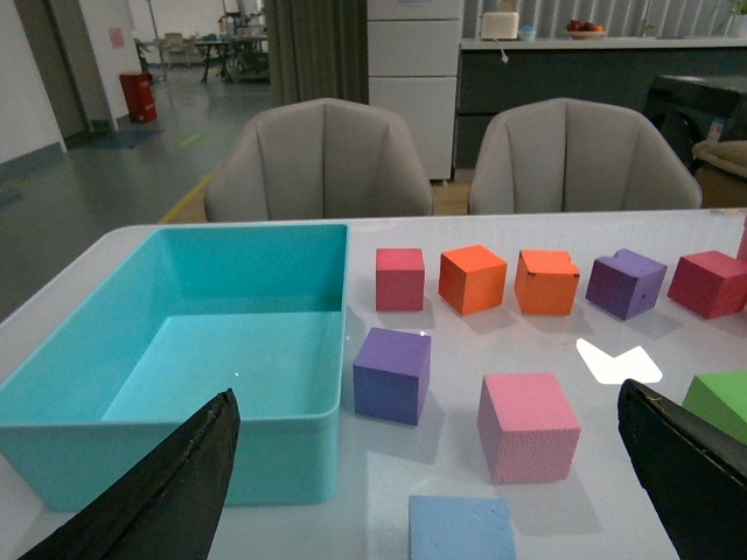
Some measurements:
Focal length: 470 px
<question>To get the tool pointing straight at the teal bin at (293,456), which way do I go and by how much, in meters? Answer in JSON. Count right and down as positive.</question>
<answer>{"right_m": -0.06, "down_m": 0.19}</answer>
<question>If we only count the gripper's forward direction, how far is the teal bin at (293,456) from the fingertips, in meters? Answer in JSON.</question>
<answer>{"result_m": 0.14}</answer>
